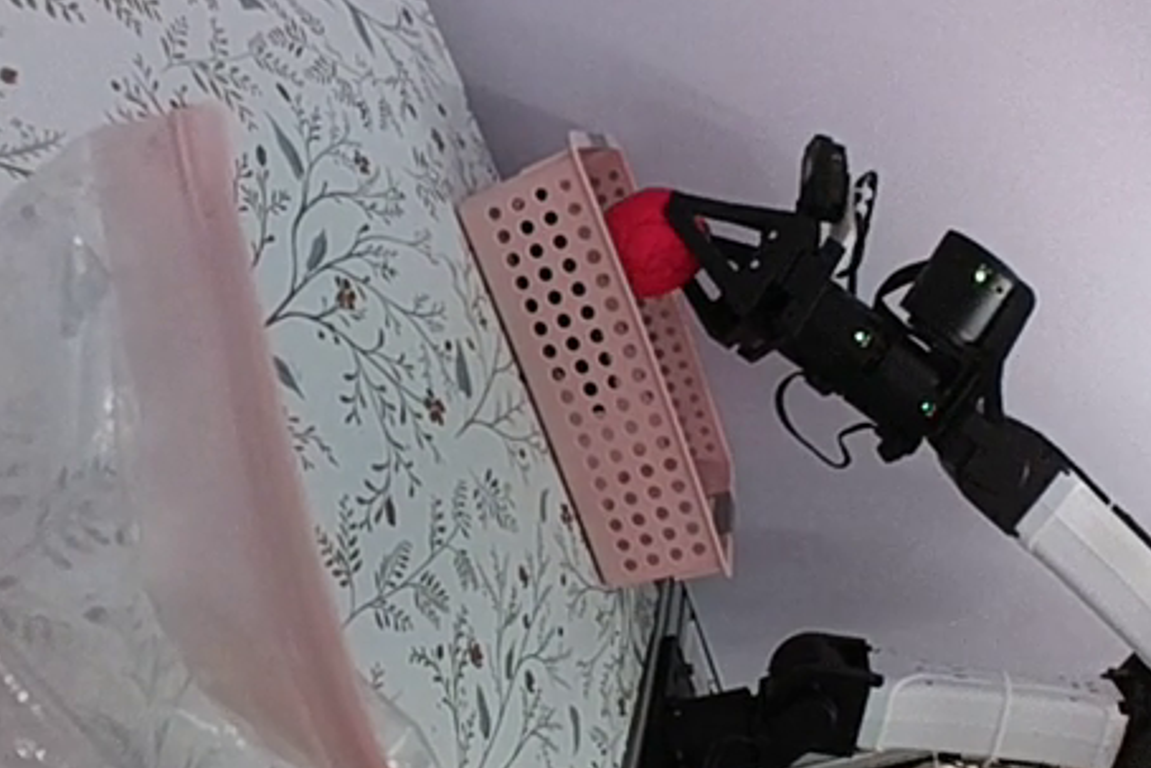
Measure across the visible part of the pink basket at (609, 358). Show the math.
Actual size ≈ 27.1 cm
Opposite edges: (533, 167), (694, 575)
Apparent size = sqrt((694 - 533)^2 + (575 - 167)^2) = 439 px
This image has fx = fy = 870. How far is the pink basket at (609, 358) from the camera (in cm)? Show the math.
Distance from the camera = focal length * actual size / apparent size = 870 * 27.1 / 439 = 53.7 cm
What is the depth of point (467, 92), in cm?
66.9
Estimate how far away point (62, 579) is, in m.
0.19
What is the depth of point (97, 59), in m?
0.25
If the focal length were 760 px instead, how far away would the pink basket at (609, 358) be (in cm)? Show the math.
Distance from the camera = focal length * actual size / apparent size = 760 * 27.1 / 439 = 46.9 cm
